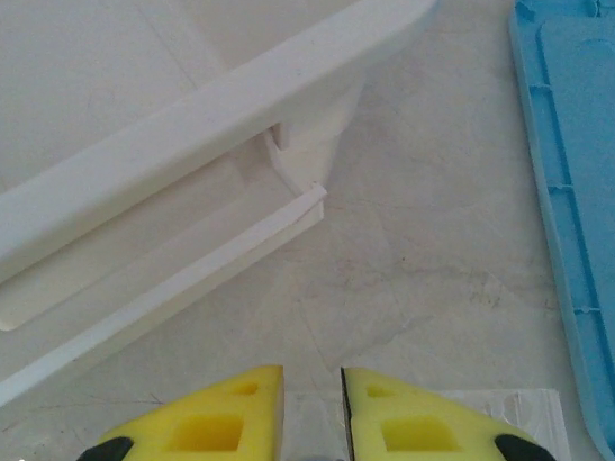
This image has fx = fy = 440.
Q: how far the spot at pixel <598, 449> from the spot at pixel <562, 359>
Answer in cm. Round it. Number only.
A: 4
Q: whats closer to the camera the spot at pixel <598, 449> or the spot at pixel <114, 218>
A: spot at pixel <114, 218>
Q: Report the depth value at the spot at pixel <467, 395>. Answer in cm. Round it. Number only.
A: 24
